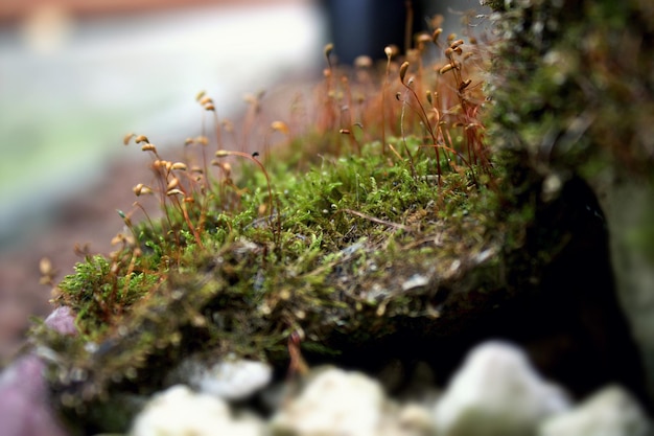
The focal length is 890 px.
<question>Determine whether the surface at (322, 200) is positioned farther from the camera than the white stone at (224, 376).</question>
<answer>Yes.</answer>
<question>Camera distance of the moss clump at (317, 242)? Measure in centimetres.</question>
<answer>16.6 cm.</answer>
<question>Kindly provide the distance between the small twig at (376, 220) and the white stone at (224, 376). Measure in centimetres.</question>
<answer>4.2 cm.</answer>
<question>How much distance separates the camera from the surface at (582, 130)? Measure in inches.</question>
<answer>5.3 in.</answer>
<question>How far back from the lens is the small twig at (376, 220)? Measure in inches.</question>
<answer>6.6 in.</answer>
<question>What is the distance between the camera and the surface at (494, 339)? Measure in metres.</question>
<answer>0.146 m.</answer>
